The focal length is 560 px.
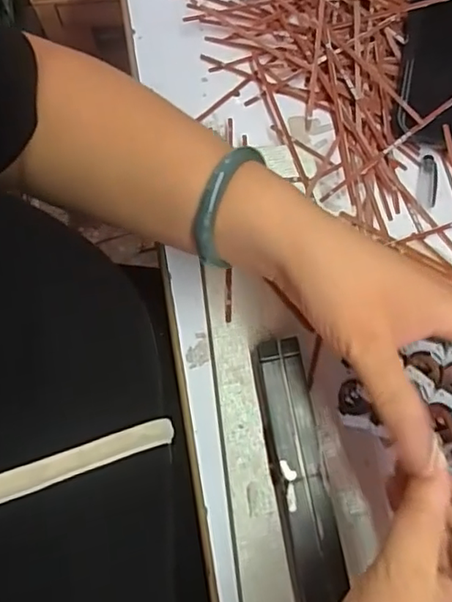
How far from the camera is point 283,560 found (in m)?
0.346

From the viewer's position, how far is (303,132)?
1.346 feet

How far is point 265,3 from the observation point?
1.382 feet

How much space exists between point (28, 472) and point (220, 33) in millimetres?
350

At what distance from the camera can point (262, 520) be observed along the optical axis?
1.156 ft

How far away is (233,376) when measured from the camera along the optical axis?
0.365 meters

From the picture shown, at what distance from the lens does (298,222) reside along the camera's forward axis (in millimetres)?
283

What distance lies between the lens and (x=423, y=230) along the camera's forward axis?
1.307ft

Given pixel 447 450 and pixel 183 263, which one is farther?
pixel 183 263

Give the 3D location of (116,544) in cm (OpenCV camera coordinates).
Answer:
(-6.3, 14.2, 39.4)

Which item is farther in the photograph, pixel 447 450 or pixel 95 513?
pixel 95 513

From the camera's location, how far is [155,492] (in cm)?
40.0

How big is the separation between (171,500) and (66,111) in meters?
0.253

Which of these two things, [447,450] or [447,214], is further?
[447,214]

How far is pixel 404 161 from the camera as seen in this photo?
408mm

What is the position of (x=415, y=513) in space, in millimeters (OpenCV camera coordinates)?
(83, 87, 258)

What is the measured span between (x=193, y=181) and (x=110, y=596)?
0.255m

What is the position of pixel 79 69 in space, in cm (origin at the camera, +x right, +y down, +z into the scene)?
(-8.5, -13.8, 31.8)

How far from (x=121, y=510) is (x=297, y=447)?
0.130 meters

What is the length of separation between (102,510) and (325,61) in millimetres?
351

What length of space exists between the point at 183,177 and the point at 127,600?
259 mm
